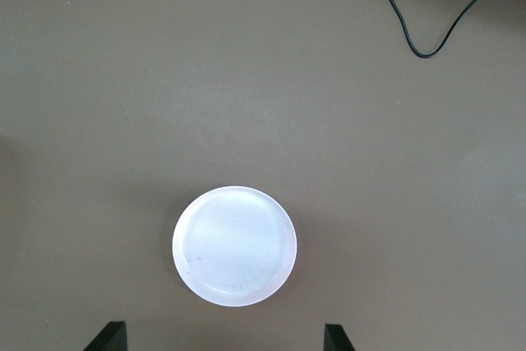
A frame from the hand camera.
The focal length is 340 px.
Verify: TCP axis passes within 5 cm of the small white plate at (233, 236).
yes

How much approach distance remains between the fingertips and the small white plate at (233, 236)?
34.8 cm

